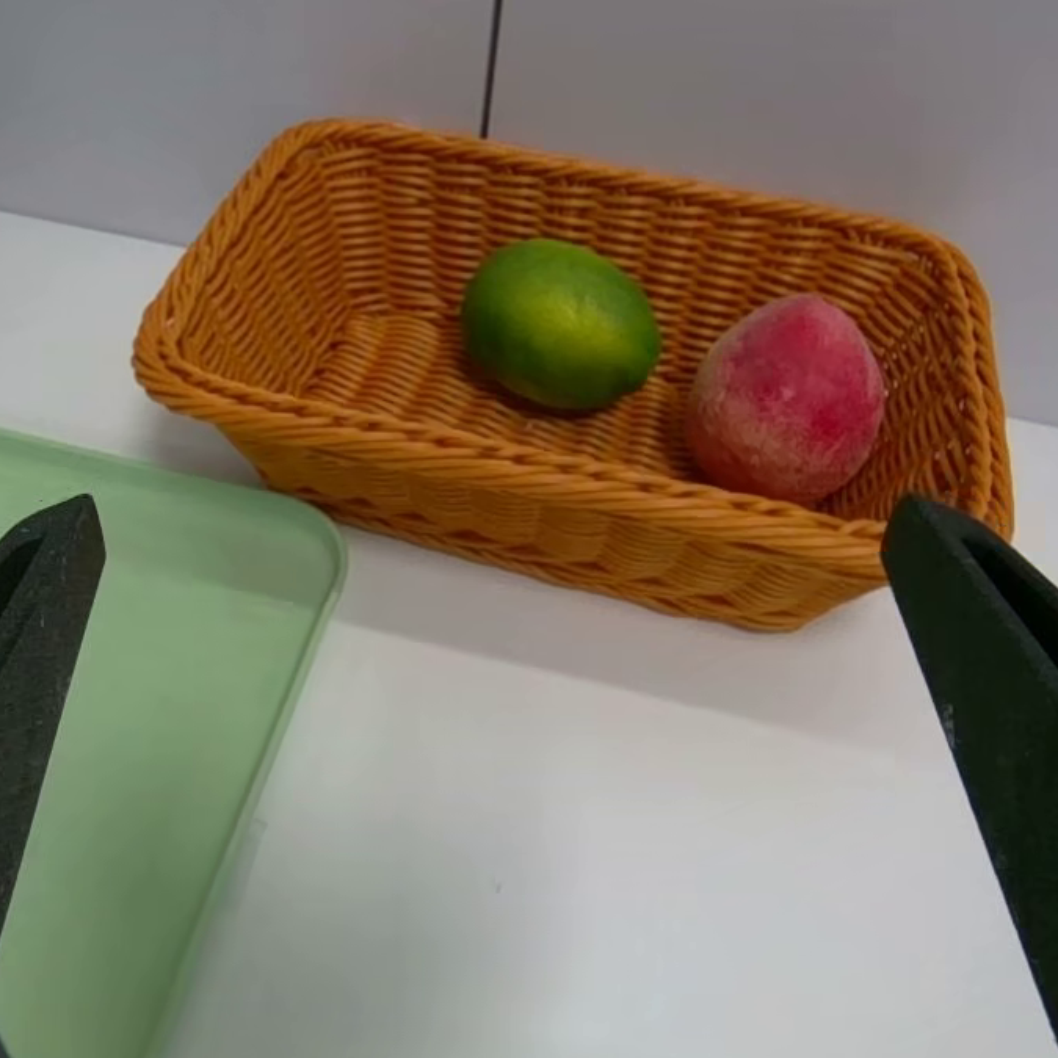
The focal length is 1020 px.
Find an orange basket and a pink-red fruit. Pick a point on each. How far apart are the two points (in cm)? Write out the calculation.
Orange basket: at (300, 342), depth: about 44.7 cm
Pink-red fruit: at (787, 381), depth: about 36.6 cm
Offset in the image plane: about 18.7 cm
Depth offset = 44.7 - 36.6 = 8.1 cm
Distance = sqrt(offset in the image plane^2 + depth offset^2) = sqrt(18.7^2 + 8.1^2) = 20.4 cm
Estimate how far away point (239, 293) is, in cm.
39.5
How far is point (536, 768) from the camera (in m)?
0.35
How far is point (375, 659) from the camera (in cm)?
37.1
